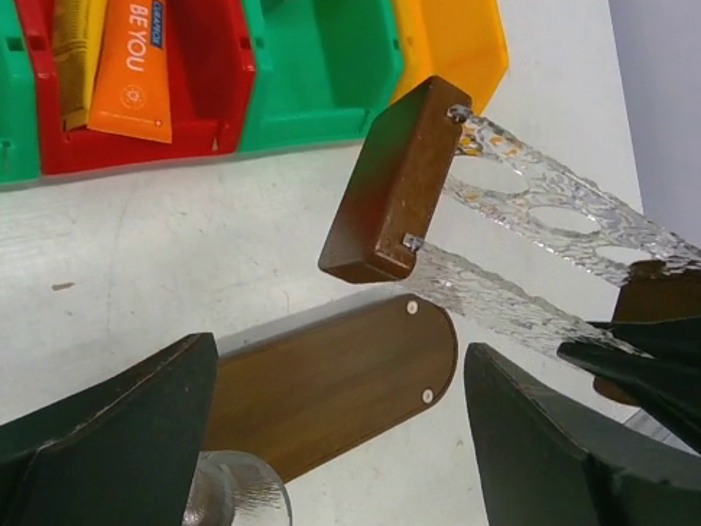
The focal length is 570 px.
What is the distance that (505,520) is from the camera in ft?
0.348

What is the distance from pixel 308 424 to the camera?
1.356 feet

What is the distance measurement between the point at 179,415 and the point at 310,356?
0.297 meters

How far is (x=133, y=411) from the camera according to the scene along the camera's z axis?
0.097m

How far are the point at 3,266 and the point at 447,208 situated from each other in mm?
368

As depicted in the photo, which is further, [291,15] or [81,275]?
[291,15]

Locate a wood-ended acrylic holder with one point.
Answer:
(396, 178)

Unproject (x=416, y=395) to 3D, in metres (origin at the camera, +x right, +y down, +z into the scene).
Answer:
(0.056, 0.112, 0.475)

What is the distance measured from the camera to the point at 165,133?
338mm

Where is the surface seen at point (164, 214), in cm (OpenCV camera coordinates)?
(-12.6, -3.2, 38.6)

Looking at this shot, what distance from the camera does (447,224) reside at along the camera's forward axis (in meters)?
0.544

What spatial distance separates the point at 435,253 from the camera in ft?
0.693

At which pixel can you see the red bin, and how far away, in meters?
(213, 70), 0.363 meters

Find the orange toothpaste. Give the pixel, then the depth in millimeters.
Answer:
(138, 31), 337 millimeters

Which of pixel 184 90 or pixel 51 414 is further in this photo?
pixel 184 90

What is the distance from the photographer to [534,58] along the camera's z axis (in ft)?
2.095

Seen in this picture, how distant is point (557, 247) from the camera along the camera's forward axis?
0.293 m

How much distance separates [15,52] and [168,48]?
0.134 m

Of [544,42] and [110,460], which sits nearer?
[110,460]

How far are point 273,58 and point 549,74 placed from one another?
364 mm
